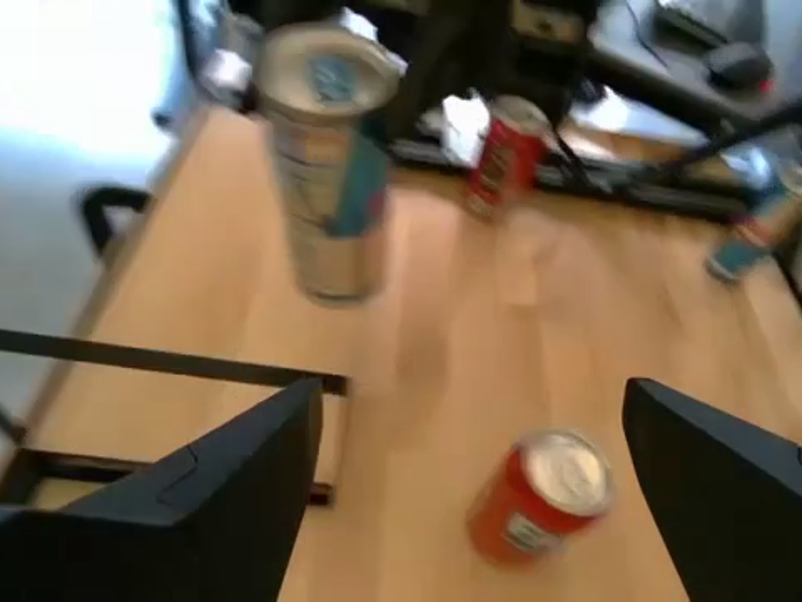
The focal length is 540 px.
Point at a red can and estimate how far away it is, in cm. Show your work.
Pixel: (503, 174)
Edge pixels: (481, 151), (534, 166)
Size in the image = √((534 - 481)² + (166 - 151)²) = 55 px
Physical size ≈ 5.8 cm
Depth = focal length × physical size / size in the image = 540 × 5.8 / 55 = 56.9 cm
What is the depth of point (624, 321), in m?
0.565
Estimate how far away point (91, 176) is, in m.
1.724
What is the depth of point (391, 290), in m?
0.535
